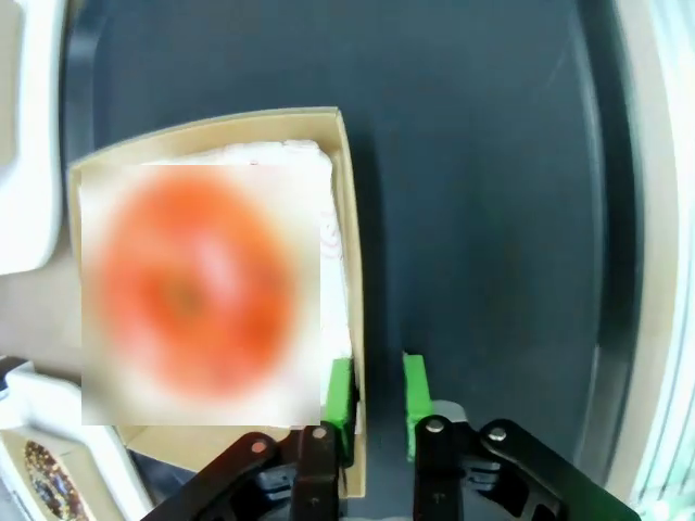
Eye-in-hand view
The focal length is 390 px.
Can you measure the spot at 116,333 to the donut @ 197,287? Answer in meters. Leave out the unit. 0.046
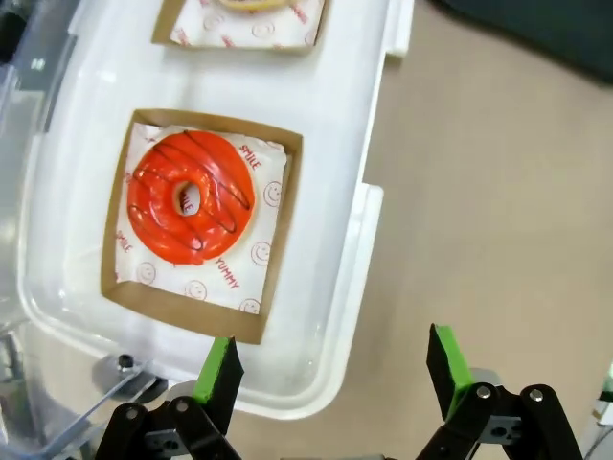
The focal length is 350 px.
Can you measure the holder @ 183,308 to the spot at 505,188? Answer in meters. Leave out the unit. 0.267
